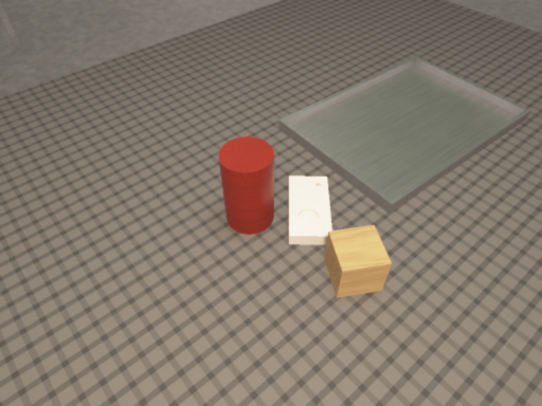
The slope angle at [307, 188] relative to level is 0 deg.
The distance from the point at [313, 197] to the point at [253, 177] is 8 centimeters.
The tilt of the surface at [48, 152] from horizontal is 0 deg.
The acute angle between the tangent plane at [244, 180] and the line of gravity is 0 deg.
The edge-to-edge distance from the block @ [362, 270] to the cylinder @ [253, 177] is 6 centimeters.
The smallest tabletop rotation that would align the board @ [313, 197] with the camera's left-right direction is 88 deg.
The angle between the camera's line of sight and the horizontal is 47 deg.
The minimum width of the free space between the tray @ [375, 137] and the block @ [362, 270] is 5 centimeters.
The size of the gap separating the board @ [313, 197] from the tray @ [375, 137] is 2 centimeters.
